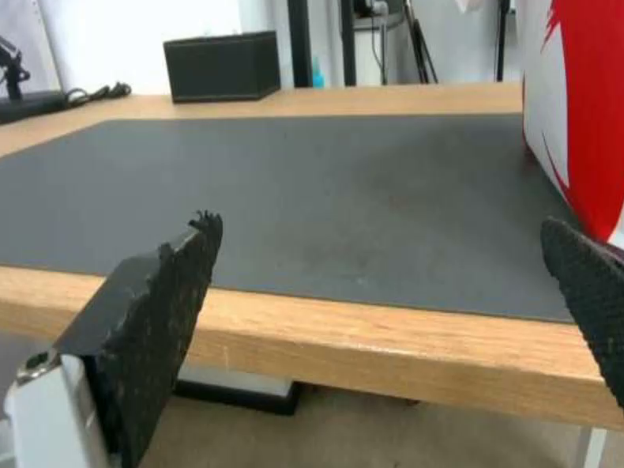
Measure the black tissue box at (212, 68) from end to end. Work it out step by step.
Actual size: about 22.7 cm
Edge pixels: (168, 73), (278, 63)
Size in the image = sqrt((278 - 168)^2 + (73 - 63)^2) = 110 px
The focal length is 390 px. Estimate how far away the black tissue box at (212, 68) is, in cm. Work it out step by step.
Distance = focal length * actual size / size in the image = 390 * 22.7 / 110 = 80.5 cm
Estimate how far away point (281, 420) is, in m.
1.180
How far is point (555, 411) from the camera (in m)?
0.216
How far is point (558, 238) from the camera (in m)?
0.119
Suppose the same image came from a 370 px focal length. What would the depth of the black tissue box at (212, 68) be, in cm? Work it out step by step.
Distance = focal length * actual size / size in the image = 370 * 22.7 / 110 = 76.4 cm
